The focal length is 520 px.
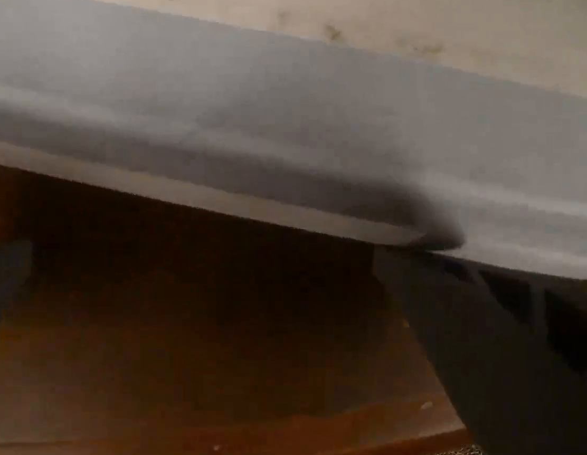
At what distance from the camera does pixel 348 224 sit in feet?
0.340

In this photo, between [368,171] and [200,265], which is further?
[200,265]

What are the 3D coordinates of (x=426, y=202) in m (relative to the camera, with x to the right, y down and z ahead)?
(0.025, -0.004, 0.101)

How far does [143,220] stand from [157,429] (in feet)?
0.154

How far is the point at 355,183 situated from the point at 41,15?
0.233ft

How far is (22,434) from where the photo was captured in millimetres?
114

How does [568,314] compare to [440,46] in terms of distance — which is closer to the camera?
[568,314]

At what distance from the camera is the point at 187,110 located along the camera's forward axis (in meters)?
0.094

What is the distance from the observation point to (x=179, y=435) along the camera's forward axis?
122 millimetres

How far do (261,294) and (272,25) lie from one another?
6.1 cm

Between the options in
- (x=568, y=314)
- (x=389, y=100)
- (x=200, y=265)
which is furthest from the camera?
(x=200, y=265)

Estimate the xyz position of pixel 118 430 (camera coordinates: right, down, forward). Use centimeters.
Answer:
(-3.9, 4.7, 11.8)

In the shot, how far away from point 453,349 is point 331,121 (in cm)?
4.5

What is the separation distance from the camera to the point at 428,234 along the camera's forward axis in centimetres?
10.4

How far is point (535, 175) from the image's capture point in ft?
0.344

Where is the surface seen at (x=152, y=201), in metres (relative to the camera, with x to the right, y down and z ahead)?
(-0.033, -0.005, 0.120)

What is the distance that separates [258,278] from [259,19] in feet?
0.194

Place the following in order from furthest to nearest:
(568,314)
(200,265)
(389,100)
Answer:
(200,265) → (389,100) → (568,314)

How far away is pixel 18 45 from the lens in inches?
3.53

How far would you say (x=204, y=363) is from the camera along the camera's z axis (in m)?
0.121

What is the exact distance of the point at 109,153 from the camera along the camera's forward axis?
0.306 feet

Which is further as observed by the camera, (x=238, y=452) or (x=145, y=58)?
(x=238, y=452)
